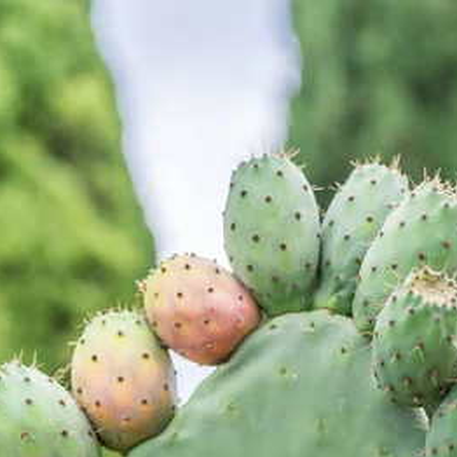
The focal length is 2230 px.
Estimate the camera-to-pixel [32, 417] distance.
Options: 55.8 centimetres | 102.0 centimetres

102.0 centimetres

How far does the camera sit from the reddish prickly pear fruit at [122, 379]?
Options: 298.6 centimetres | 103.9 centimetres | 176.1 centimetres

103.9 centimetres

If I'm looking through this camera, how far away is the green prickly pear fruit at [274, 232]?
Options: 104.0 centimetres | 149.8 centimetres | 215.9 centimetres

104.0 centimetres

